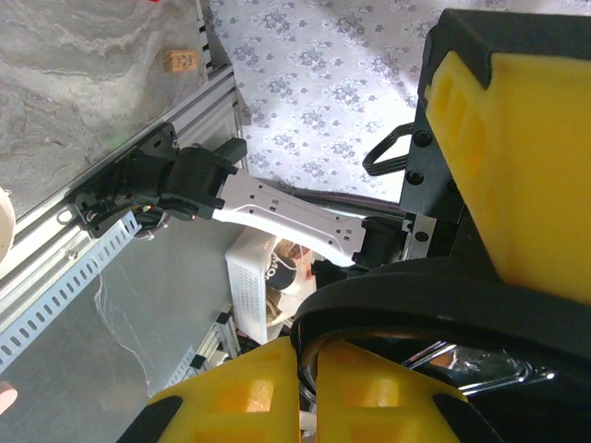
Which is further into the scene, the point at 67,34 or the point at 526,130? Return JSON.
Answer: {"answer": "point at 67,34"}
what is distance of the point at 460,81 to the camera
Measure in cm. Return JSON.
Answer: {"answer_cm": 7.3}
Given 70 cm, is the point at 245,185 nearer the camera than that? Return JSON.
Answer: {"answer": true}
Give me the depth of the point at 158,71. Measure in cm. Return JSON.
Answer: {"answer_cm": 51.2}
How far off is the point at 206,358 from whoever took this picture in cm? Return JSON.
Answer: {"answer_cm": 85.1}
Can you tell how far the point at 464,144 is from the camera in cm? Return JSON.
Answer: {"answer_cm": 7.0}
distance from the point at 158,71 to the point at 67,34 in cm? Return JSON.
Answer: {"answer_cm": 14.4}
